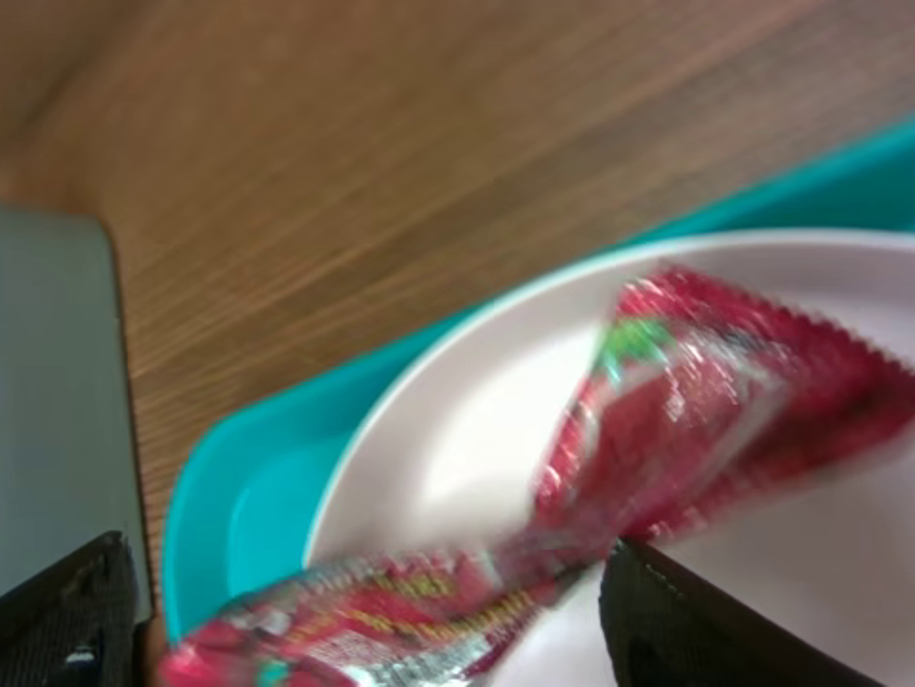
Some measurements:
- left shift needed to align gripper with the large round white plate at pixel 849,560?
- nope
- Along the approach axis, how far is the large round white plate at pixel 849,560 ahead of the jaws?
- approximately 0.9 cm
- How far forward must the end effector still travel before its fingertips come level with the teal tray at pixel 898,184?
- approximately 3.2 cm
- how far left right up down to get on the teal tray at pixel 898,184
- right: 8.8 cm, up: 5.3 cm
